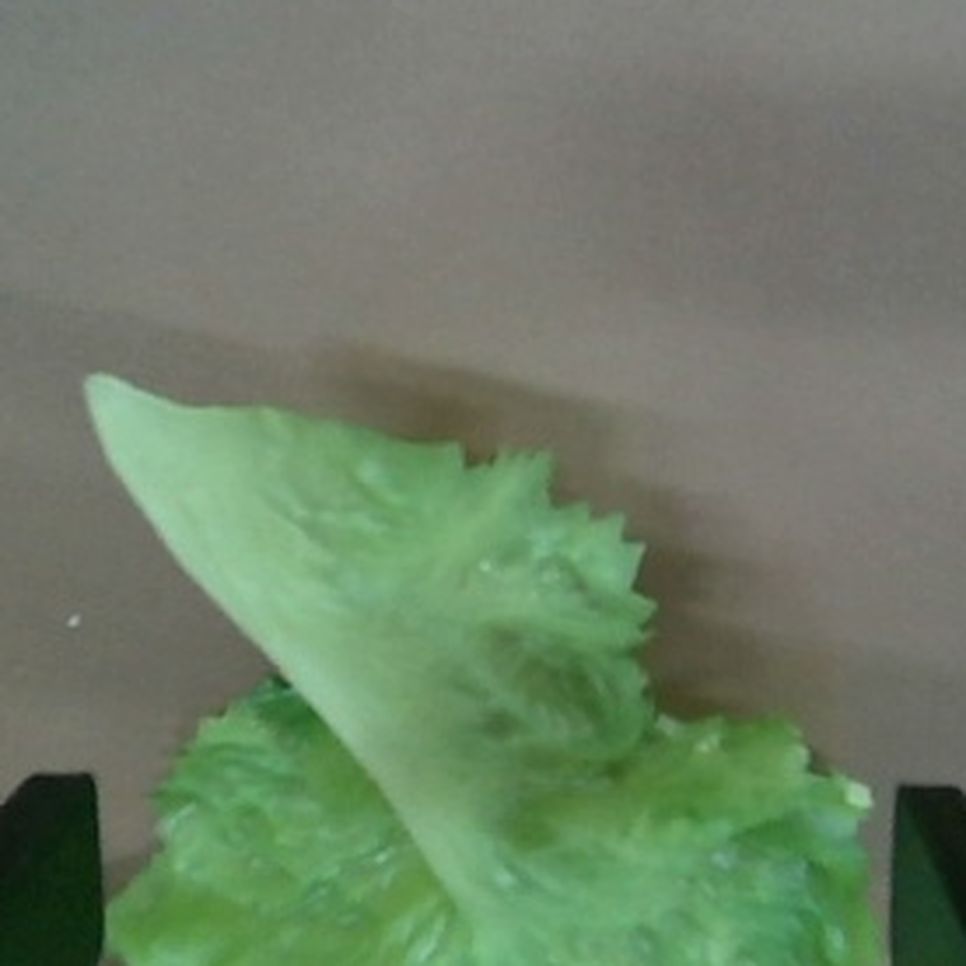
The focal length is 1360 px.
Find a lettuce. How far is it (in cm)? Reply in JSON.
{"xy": [467, 901], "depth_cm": 17.7}
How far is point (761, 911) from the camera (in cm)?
19.9
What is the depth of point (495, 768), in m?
0.171
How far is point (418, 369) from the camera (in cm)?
18.3
